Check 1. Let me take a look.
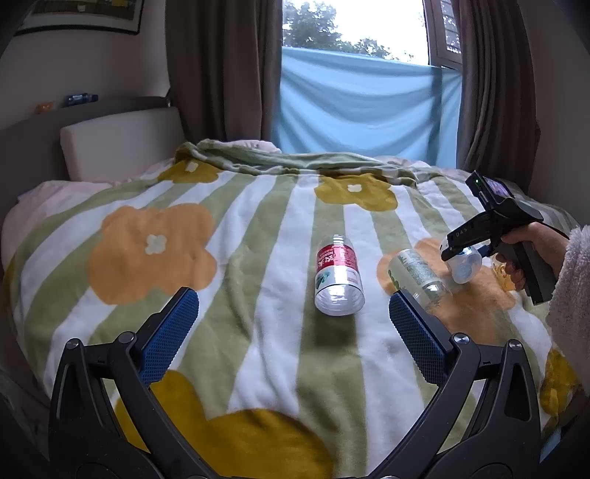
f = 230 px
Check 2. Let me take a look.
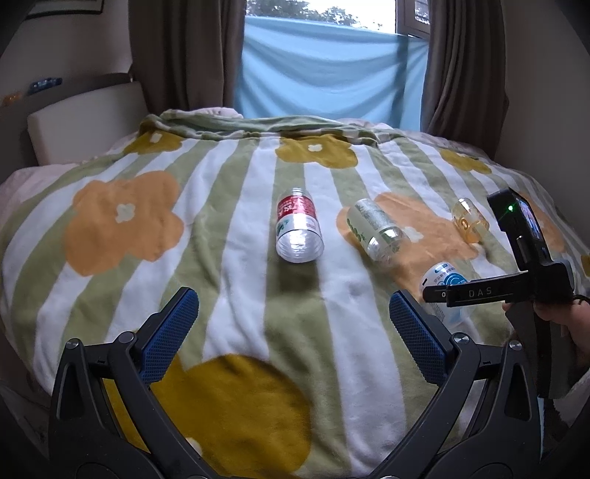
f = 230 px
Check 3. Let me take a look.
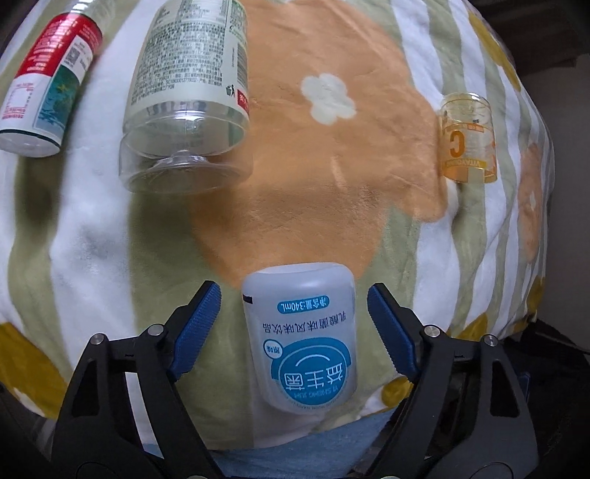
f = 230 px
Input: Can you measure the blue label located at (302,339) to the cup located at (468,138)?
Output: approx. 202 mm
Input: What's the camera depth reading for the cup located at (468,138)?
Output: approx. 145 mm
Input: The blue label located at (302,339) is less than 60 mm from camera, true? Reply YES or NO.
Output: NO
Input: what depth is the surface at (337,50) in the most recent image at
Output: approx. 147 mm
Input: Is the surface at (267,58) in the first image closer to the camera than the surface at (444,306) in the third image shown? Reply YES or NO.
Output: NO
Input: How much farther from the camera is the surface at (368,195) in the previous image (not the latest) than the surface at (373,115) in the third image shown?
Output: 325 mm
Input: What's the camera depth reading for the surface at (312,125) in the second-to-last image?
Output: approx. 732 mm
